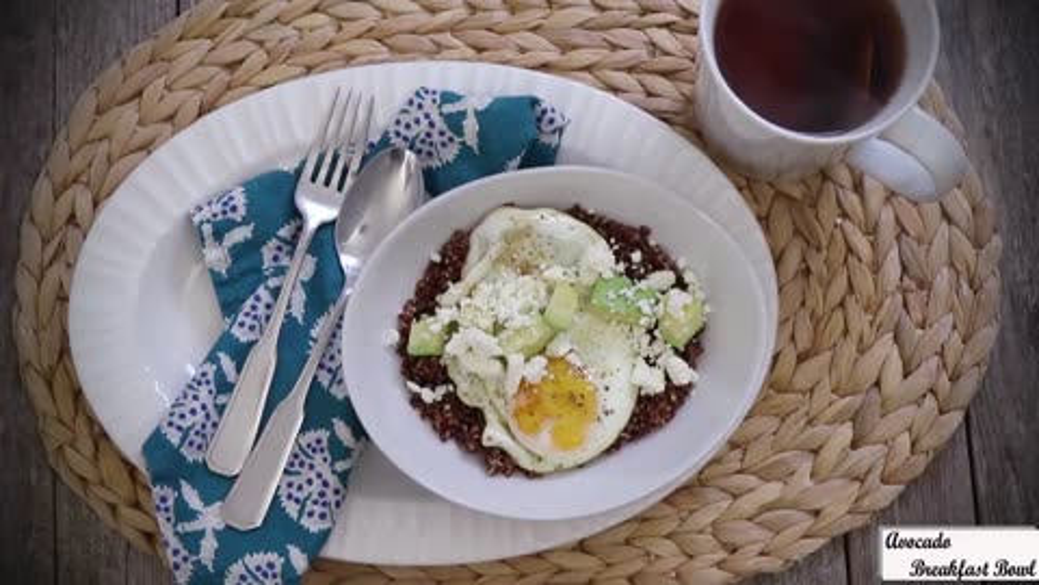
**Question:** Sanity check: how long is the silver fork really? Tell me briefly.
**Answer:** The longest measurement of the silver fork is around 0.187m.

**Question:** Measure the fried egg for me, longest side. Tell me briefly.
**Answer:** A ruler laid along the fried egg would read about 0.118m.

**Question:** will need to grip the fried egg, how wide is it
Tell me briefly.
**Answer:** The fried egg is roughly 0.084m across.

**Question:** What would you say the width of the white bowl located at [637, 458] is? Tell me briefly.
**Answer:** The white bowl located at [637, 458] is approximately 0.192m in width.

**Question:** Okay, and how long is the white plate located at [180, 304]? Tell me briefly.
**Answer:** The physical length of the white plate located at [180, 304] comes to roughly 0.319m.

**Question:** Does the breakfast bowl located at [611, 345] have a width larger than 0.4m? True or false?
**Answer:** False

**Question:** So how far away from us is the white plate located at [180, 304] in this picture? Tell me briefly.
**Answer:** The range from the camera to the white plate located at [180, 304] is 0.914m.

